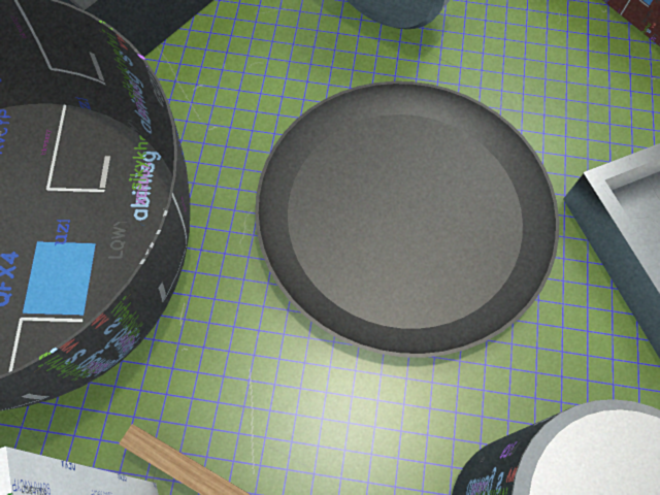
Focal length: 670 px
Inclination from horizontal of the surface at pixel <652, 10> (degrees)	90
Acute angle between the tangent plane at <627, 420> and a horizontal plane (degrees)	0
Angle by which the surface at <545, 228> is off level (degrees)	31
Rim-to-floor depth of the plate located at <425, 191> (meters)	0.01
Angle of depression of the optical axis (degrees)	68
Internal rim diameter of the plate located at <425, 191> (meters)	0.16
